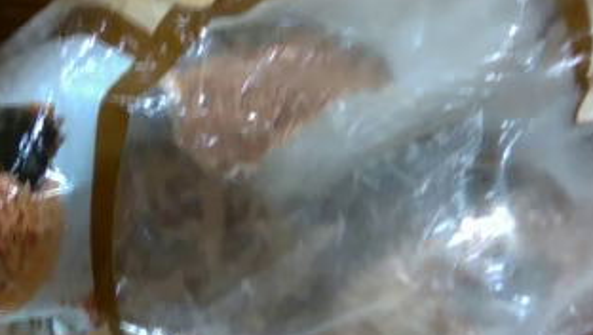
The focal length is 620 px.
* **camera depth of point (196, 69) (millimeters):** 86
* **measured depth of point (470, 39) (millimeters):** 101
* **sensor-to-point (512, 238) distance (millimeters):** 122
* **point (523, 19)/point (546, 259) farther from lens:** point (546, 259)
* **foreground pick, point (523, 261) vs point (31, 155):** point (31, 155)
